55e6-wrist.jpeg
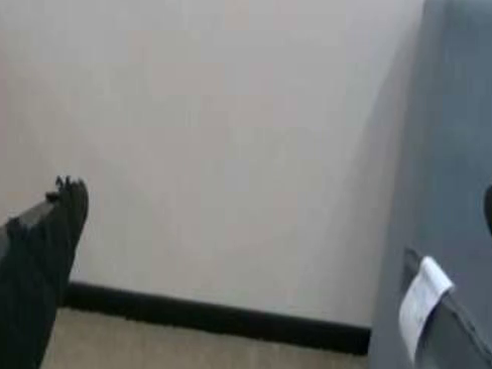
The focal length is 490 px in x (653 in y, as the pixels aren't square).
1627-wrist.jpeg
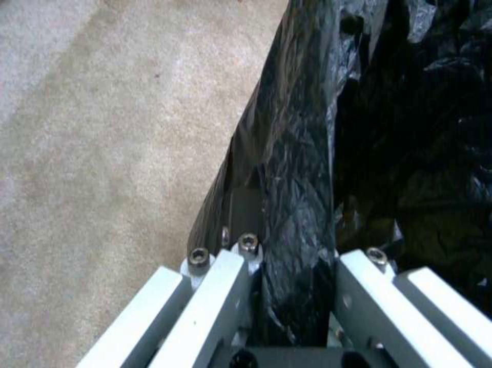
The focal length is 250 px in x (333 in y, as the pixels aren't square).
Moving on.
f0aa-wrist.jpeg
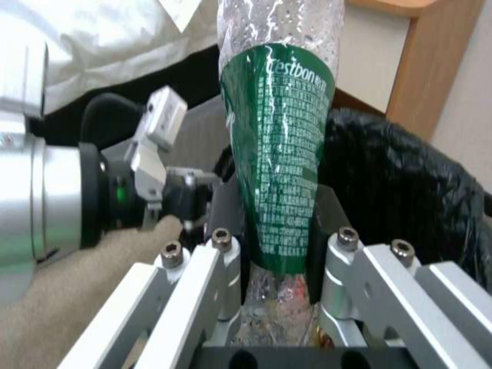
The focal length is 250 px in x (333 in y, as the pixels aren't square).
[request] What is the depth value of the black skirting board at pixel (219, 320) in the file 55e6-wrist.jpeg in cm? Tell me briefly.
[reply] 104.1cm or so.
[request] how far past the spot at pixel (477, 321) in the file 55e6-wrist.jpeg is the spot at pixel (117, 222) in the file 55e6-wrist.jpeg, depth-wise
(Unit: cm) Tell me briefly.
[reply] 48.8cm, approximately.
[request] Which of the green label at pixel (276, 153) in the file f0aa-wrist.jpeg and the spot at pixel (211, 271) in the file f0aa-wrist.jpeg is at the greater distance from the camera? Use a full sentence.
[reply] I'd go with the green label at pixel (276, 153) in the file f0aa-wrist.jpeg.
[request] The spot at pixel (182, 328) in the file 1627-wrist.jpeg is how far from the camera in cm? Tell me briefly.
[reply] 6.4cm, roughly.
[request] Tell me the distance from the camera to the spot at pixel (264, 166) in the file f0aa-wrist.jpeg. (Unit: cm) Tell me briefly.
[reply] Approximately 9.8cm.
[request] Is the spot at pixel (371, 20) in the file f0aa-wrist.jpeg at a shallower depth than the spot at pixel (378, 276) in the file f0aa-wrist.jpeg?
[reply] No.
